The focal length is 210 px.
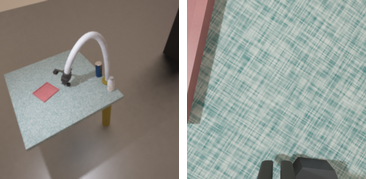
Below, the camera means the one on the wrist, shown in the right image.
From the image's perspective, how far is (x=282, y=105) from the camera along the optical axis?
13.0 cm

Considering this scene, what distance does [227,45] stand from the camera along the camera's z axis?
127 millimetres

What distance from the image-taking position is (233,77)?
128mm

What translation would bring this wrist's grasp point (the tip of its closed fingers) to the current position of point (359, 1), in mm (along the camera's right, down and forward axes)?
(53, -98, 13)

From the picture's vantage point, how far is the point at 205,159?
128mm

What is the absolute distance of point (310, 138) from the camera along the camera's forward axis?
0.131m

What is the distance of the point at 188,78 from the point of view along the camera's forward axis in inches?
4.52

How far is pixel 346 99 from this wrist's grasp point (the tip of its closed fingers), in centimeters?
5.9

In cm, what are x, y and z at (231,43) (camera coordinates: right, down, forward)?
(-2.7, -2.8, 12.7)

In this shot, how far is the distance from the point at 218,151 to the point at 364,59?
10.9 cm

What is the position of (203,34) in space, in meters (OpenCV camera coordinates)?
(-0.041, -0.031, 0.120)

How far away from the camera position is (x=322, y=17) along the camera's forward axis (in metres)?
0.130

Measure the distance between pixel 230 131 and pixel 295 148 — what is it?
0.136 ft

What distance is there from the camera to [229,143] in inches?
5.06

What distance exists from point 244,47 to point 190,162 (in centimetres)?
7.7

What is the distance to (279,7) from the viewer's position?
5.06 inches

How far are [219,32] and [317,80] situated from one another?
6.7 cm

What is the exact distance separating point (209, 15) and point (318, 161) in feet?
0.357

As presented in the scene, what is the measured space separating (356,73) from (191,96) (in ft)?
0.336

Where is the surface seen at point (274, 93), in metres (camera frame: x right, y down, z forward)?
(-0.001, 0.003, 0.129)
